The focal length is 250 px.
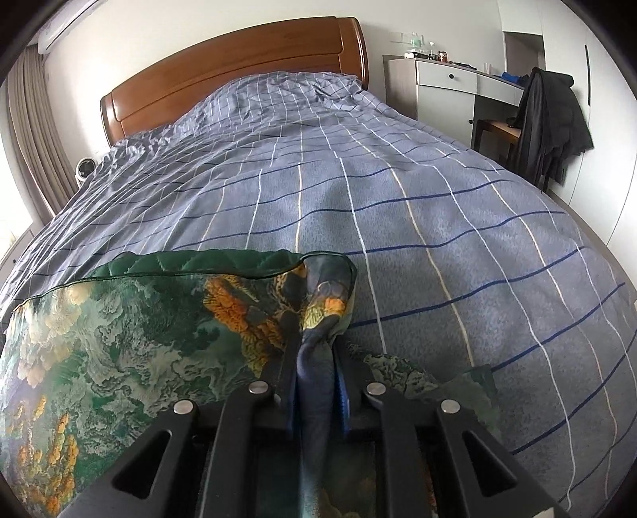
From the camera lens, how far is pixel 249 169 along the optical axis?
0.319 meters

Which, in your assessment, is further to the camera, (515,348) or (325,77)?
(325,77)

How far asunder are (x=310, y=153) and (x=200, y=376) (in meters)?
0.321

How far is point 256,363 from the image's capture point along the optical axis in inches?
4.27

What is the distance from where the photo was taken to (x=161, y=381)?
94mm

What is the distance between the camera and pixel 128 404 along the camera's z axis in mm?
81

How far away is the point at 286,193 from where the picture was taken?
0.235 metres

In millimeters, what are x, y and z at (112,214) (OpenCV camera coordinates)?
(-363, -106, 318)

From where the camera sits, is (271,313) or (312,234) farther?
(312,234)

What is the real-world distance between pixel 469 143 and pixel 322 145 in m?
1.387

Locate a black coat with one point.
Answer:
[553, 116]

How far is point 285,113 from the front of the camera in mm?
709

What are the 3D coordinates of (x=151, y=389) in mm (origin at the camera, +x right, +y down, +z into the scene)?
(-80, 56, 90)

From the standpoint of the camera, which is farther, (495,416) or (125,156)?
(125,156)

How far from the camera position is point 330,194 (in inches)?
8.46

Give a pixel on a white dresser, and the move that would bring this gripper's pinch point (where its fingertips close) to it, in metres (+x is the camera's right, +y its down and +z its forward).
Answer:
(445, 92), offset (0.717, -1.037, 0.796)

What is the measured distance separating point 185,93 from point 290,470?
5.496 feet

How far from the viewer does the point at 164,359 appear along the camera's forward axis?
10.0cm

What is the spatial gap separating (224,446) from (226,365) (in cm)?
6.0
